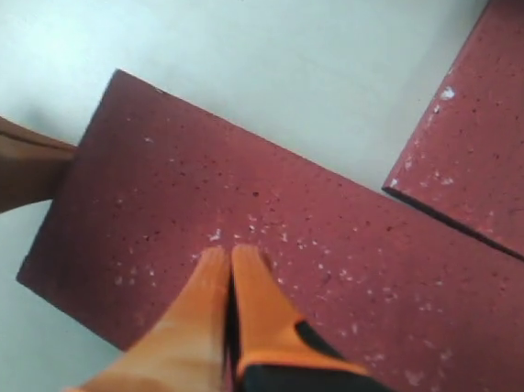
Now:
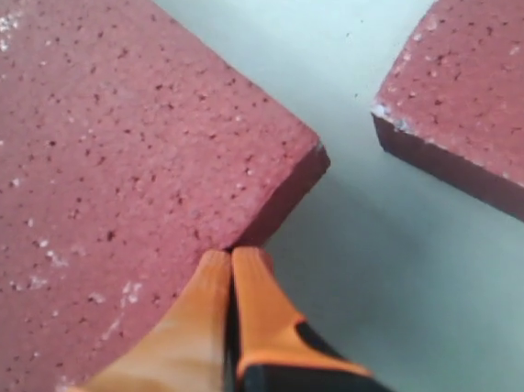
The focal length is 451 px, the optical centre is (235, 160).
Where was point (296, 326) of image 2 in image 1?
on the gripper
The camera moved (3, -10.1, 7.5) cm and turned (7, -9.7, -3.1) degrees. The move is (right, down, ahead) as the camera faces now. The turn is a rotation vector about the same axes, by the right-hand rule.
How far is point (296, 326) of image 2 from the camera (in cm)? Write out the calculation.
In image 1: it moves with the camera, so can't triangulate
Depth: about 8.0 cm
